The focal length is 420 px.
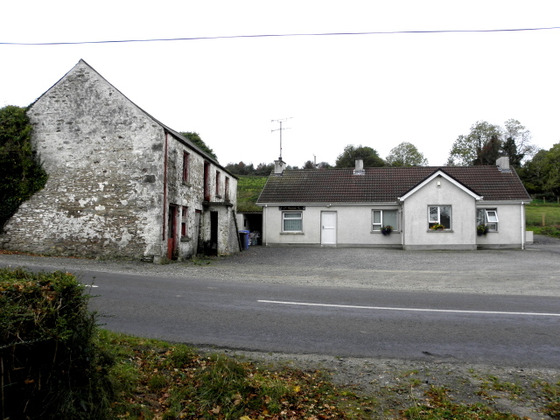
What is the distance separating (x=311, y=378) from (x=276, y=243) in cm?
2436

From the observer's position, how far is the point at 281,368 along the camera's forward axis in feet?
15.9

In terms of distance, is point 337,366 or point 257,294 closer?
point 337,366

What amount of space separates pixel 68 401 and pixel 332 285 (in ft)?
31.7

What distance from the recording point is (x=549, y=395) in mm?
4223

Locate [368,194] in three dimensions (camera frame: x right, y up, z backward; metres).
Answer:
(6.06, 1.04, -28.75)

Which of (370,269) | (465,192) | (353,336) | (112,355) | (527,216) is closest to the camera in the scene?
(112,355)

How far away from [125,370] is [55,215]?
1591cm

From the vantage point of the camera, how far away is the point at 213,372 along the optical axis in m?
4.33

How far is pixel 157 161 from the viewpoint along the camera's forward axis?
1755 centimetres

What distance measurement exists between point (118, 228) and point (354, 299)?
1182 centimetres

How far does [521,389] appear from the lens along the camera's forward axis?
4363 mm

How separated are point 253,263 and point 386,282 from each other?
23.7 feet

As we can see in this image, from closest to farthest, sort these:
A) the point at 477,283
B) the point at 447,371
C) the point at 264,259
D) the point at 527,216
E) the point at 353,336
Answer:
the point at 447,371, the point at 353,336, the point at 477,283, the point at 264,259, the point at 527,216

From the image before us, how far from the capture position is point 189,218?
21094mm

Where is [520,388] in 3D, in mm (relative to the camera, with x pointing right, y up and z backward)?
(2511, -1861, -4406)

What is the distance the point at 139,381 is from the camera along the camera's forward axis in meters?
4.28

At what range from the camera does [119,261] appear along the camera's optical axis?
17219mm

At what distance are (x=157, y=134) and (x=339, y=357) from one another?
14.5 meters

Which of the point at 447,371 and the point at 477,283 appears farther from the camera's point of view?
the point at 477,283

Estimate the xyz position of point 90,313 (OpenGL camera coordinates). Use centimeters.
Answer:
(-154, -84, -343)

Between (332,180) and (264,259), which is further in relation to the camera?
(332,180)

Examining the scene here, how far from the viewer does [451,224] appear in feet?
83.4
